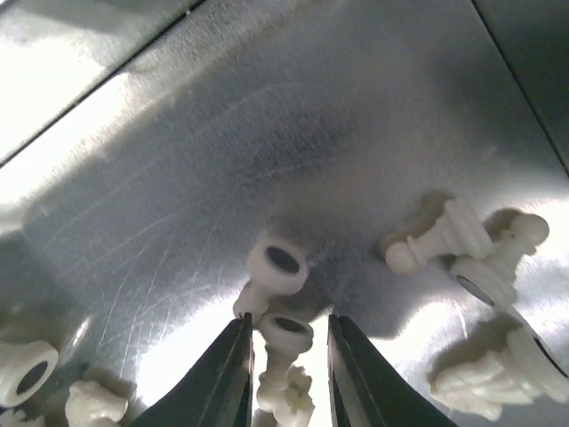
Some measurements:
Query: How far back from the lens is the spot at (x=436, y=68) in millimeters? Roughly is fine. Digits only.
Result: 85
Query: distance the spot at (x=32, y=297) and the spot at (x=434, y=188)
Measure in millimeters. Roughly is fine. Digits only.
Result: 122
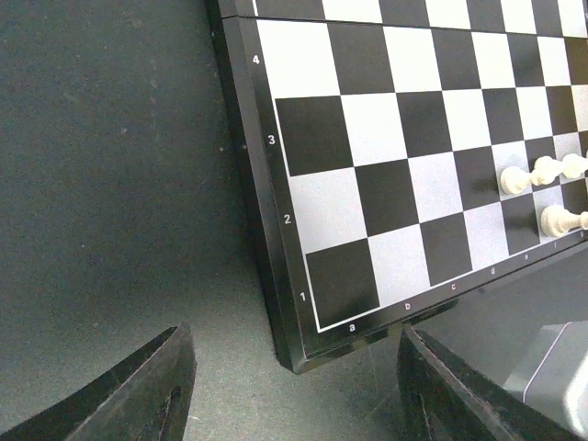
Query: How far back from the lens is the spot at (x=417, y=296) in millimeters? Roughly is fine. Digits only.
Result: 169
Query: distance the spot at (x=416, y=52) and the spot at (x=537, y=143)
Measure in millimeters. Roughly is fine. Digits only.
Result: 103
